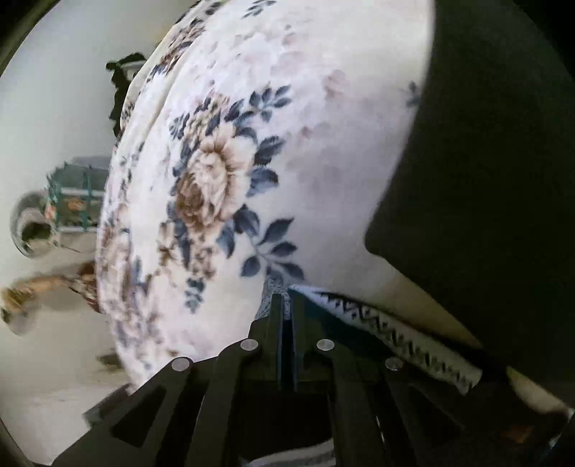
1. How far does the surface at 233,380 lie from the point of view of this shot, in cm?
6.1 cm.
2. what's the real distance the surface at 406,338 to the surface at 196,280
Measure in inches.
7.4 in.
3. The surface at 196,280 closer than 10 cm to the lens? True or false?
False.
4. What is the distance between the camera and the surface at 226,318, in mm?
186 mm.
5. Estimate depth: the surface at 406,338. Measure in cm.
10.9 cm.
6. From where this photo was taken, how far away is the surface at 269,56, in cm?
16.7 cm.
